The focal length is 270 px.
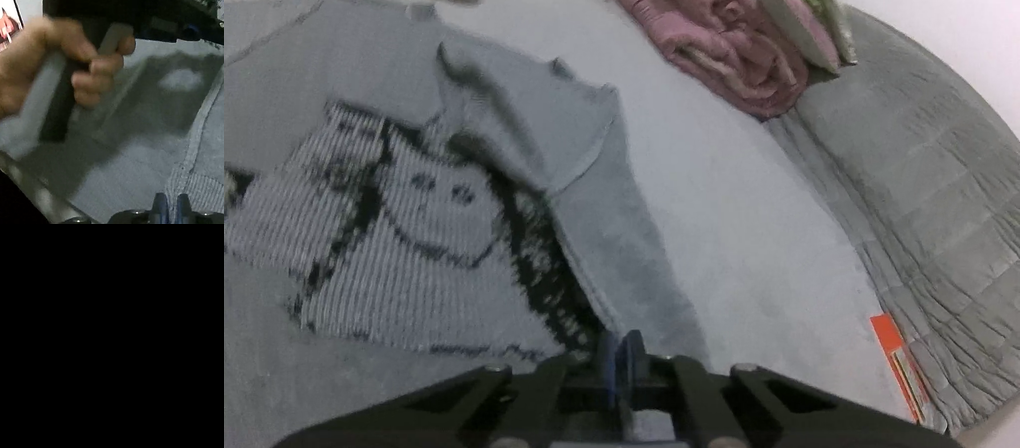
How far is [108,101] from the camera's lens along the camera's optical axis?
276 mm

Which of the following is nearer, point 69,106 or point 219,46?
point 69,106

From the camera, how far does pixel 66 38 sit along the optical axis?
0.18m

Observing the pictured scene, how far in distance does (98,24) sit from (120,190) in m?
0.13

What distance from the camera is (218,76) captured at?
0.24 metres

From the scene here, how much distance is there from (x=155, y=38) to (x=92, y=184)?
15.1 cm

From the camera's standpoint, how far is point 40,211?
235mm

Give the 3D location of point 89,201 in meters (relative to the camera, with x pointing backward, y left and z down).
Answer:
(-0.210, 0.021, 0.072)

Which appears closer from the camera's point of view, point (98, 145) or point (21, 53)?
point (21, 53)

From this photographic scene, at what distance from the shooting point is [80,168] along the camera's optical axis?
0.774 ft

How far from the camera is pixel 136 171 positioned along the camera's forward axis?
21.1 cm

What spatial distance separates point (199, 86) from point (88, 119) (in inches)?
4.46

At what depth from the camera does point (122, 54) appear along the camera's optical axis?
215mm

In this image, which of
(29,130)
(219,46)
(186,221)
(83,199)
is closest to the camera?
(186,221)

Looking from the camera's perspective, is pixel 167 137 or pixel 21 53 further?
pixel 167 137

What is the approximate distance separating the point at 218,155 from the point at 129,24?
12.4 centimetres

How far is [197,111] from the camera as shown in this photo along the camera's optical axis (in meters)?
0.23

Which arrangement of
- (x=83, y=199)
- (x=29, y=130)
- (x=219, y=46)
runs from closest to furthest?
(x=29, y=130) < (x=83, y=199) < (x=219, y=46)

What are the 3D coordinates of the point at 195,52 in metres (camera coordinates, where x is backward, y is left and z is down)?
(-0.276, -0.088, -0.066)

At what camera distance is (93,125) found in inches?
10.34

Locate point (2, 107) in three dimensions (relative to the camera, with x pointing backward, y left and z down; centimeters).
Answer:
(-20.9, 9.1, -0.5)

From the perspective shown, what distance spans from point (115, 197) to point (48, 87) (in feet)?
0.32

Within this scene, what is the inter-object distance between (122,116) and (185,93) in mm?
63
